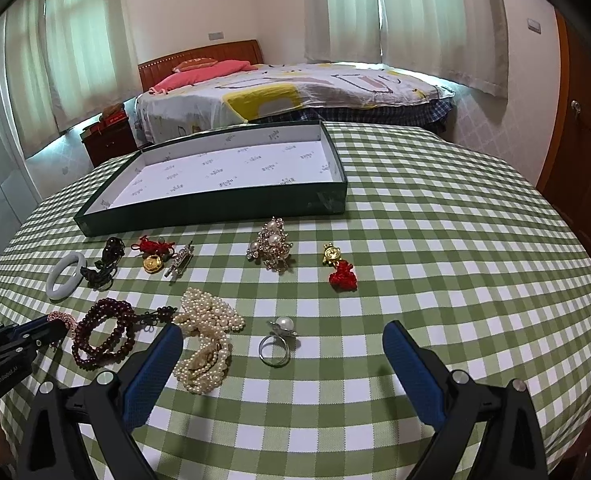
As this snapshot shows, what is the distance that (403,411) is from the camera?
0.10m

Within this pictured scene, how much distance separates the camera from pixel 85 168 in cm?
173.1

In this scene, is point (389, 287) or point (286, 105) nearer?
point (389, 287)

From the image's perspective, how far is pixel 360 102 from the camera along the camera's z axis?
0.76 m

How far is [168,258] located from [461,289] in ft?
0.82

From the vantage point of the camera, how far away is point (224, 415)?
107 mm

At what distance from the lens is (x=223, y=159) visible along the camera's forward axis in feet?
1.17

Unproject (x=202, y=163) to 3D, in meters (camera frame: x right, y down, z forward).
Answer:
(-0.142, -0.120, 0.351)

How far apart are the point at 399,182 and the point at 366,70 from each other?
143.0 cm

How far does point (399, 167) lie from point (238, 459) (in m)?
0.35

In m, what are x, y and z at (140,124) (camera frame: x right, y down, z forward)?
(-1.391, -1.099, 1.759)

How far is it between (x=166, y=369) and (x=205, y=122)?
698mm

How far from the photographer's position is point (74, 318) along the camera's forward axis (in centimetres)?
15.2

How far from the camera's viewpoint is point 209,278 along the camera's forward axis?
18.4cm

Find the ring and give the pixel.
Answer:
[275,349]

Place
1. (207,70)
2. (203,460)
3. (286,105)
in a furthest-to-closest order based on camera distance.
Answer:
1. (207,70)
2. (286,105)
3. (203,460)

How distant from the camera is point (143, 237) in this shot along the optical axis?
0.22 m

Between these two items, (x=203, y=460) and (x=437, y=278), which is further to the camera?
(x=437, y=278)
